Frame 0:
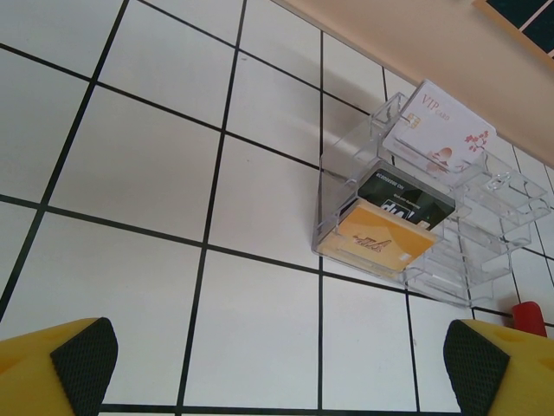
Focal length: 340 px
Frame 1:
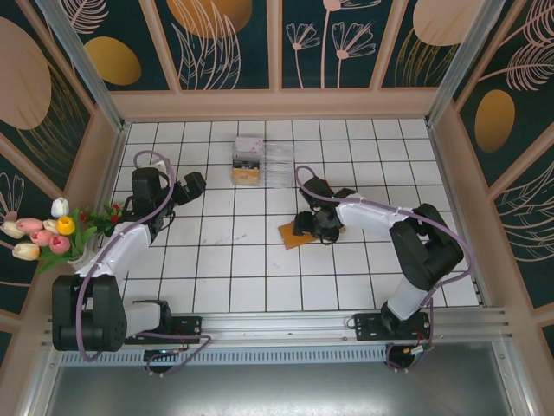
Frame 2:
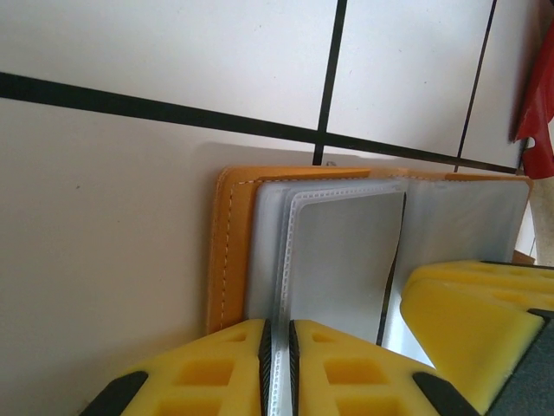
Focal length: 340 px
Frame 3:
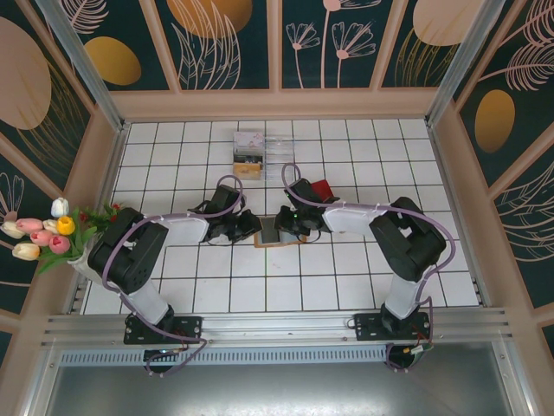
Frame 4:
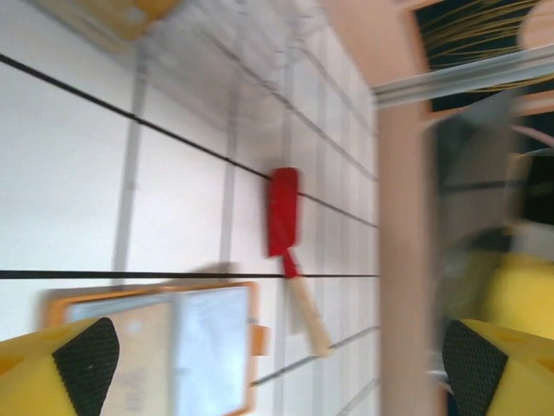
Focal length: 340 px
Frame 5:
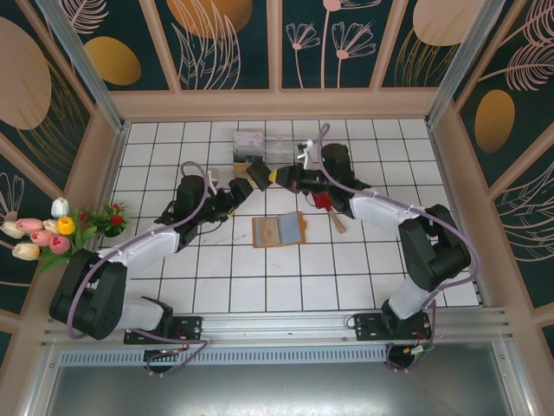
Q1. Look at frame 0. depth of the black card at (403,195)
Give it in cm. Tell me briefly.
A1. 26.6 centimeters.

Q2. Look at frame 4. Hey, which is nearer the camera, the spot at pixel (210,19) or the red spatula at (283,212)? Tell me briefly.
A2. Should be the spot at pixel (210,19).

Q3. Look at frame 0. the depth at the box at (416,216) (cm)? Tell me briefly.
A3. It's 28.2 centimeters away.

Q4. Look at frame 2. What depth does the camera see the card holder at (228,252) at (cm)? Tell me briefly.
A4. 8.2 centimeters or so.

